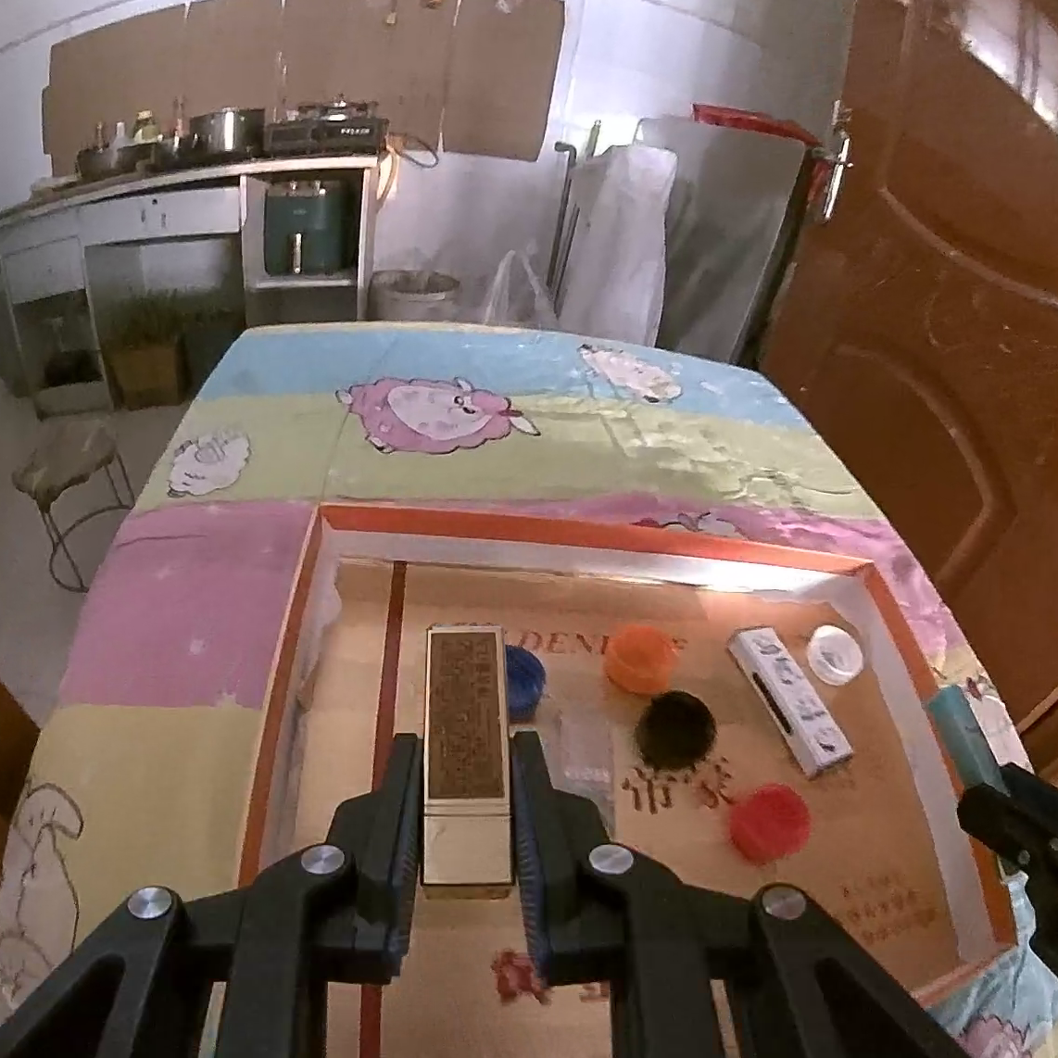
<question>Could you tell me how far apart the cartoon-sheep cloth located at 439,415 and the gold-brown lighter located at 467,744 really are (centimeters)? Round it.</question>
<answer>30 centimeters</answer>
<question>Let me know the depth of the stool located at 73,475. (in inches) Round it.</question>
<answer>34 inches</answer>
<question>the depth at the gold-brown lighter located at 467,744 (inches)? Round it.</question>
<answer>4 inches</answer>
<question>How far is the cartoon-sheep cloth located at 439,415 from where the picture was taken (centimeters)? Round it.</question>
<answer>37 centimeters</answer>
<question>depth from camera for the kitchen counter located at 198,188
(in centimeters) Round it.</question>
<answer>105 centimeters</answer>
